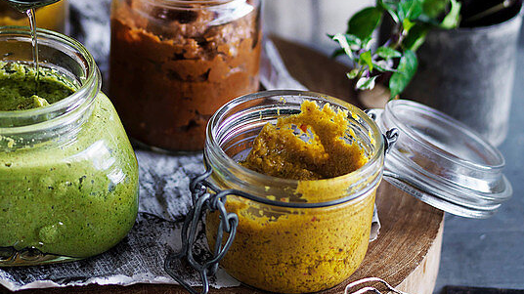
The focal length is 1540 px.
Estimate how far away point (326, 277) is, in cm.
67.5
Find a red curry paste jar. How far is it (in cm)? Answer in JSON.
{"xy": [182, 25], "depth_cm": 75.1}
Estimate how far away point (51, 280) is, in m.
0.68
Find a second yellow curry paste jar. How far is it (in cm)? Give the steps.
Location: (295, 189)
Opposite edges: (288, 293), (295, 93)
Apparent size = √((295 − 288)² + (293 − 93)²) = 200 px
Physical size ≈ 8.8 cm
Distance from the camera = focal length × physical size ÷ apparent size = 1540 × 8.8 ÷ 200 = 67.8 cm
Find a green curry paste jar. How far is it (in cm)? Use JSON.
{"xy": [12, 153], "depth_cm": 66.9}
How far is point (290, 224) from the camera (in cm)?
66.0
